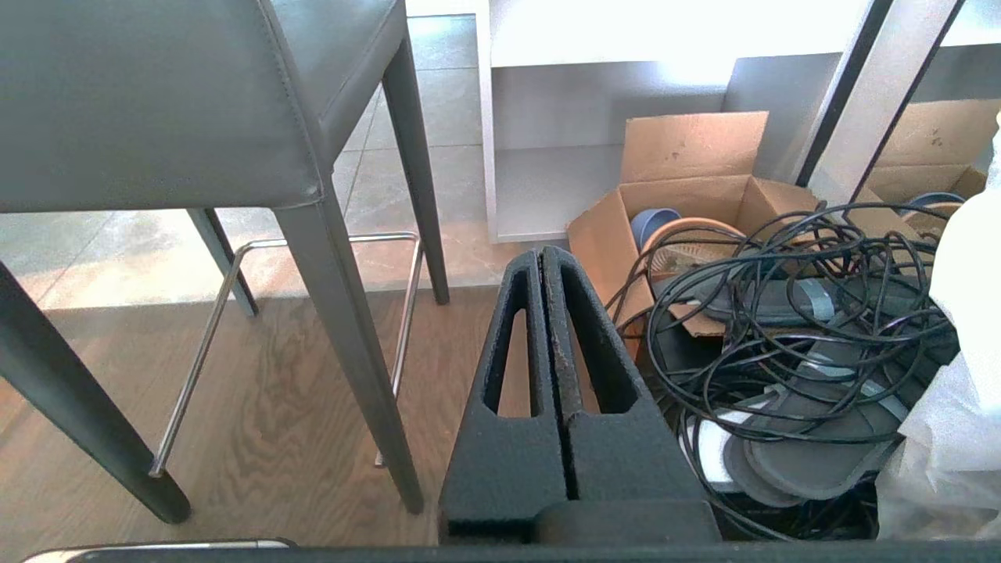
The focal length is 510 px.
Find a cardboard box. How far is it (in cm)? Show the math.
Location: (690, 153)
Endpoints: (567, 233), (757, 148)
Size in the image = √((757 - 567)² + (233 - 148)²) = 208 px
Real size ≈ 36.3 cm
Distance = focal length · real size / size in the image = 510 · 36.3 / 208 = 89.0 cm
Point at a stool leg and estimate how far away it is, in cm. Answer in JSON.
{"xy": [43, 368], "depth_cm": 51.0}
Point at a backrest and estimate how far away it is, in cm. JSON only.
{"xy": [151, 122], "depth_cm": 31.8}
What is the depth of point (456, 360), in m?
0.94
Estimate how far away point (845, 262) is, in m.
0.66
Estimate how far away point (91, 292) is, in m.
1.09
